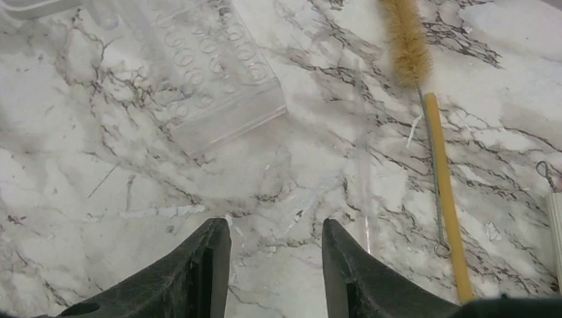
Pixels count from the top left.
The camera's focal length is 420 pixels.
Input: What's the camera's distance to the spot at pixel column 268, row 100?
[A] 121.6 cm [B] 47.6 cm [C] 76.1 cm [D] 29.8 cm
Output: D
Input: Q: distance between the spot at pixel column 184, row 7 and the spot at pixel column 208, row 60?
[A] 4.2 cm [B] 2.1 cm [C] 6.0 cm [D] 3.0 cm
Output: C
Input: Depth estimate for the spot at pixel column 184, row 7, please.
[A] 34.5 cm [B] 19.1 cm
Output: A
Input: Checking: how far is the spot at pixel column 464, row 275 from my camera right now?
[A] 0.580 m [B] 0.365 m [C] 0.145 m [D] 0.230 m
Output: D
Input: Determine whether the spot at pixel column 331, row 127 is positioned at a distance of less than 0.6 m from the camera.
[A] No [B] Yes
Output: B
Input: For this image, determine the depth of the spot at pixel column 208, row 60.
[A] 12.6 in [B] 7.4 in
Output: A
